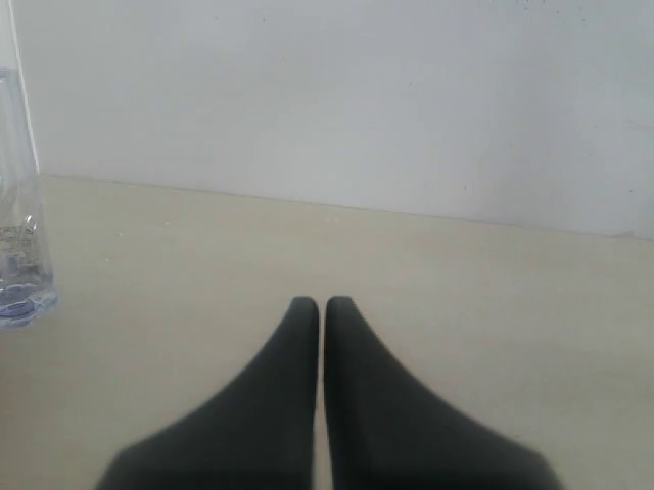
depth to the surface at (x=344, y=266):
55 centimeters
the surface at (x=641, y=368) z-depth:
43 centimeters
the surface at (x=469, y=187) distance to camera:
67 centimeters
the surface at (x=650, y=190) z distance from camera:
65 centimeters
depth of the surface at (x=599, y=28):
55 centimeters
